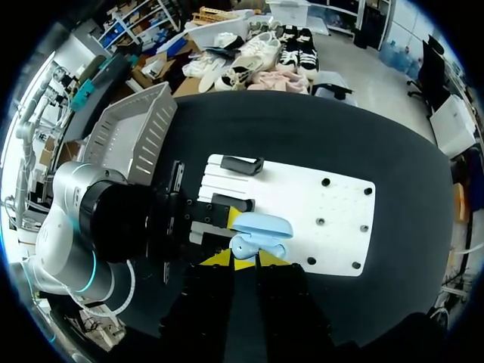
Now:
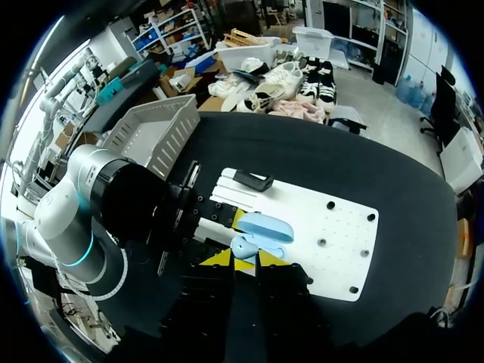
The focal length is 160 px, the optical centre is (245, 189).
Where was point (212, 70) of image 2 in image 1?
[185, 51]
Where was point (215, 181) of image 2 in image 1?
[202, 170]
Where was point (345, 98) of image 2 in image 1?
[327, 63]
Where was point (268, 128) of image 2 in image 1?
[250, 106]
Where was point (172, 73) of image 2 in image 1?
[144, 62]
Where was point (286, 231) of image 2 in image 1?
[284, 230]
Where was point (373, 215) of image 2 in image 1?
[370, 189]
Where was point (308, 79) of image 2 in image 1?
[286, 48]
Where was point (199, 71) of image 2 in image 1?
[171, 54]
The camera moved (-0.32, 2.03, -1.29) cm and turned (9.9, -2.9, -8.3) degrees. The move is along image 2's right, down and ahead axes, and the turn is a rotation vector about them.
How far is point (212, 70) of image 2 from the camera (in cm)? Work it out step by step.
In image 1: (185, 51)
Lens distortion: too large to triangulate
Depth by eye ≈ 145.6 cm
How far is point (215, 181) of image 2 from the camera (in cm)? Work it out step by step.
In image 1: (202, 170)
Lens distortion: small
Without the rotation = (202, 170) rotated by (-9.9, 2.9, 8.3) degrees = (212, 192)
Disparity in y = 192 - 181 = 11 px
Pixels from centre = 192 - 189 = 3 px
Depth = (focal length * move down - pixels from centre * move ahead) / disparity = (160 * 2.03 - 3 * (-1.29)) / 11 = (324.8 - (-3.87)) / 11 = 328.67 / 11 = 29.9 cm
